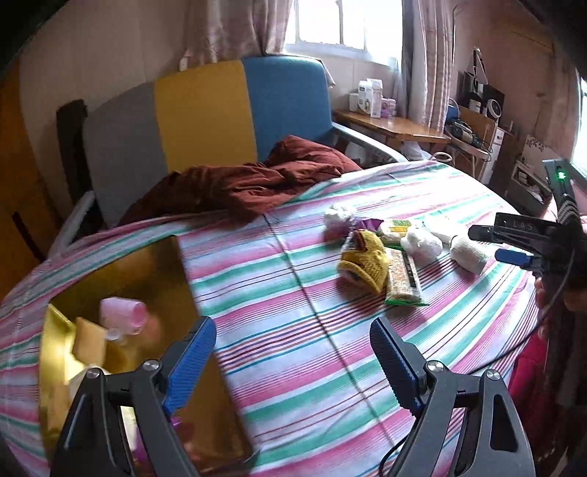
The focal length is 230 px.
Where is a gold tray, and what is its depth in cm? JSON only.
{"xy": [149, 275], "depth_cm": 29.3}
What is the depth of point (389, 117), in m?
1.124
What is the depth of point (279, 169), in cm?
44.6
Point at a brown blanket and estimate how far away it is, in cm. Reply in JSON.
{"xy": [247, 189], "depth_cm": 37.4}
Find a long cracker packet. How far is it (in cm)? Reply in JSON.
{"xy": [404, 290], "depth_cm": 24.7}
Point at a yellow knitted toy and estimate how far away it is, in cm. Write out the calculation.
Pixel: (363, 257)
Edge pixels: (344, 247), (388, 270)
Span in the image = √((388 - 344)² + (270 - 247)²) = 50 px
True span ≈ 6.2 cm
Distance from the camera = focal length · true span / span in the image = 230 · 6.2 / 50 = 28.5 cm
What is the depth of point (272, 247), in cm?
33.4
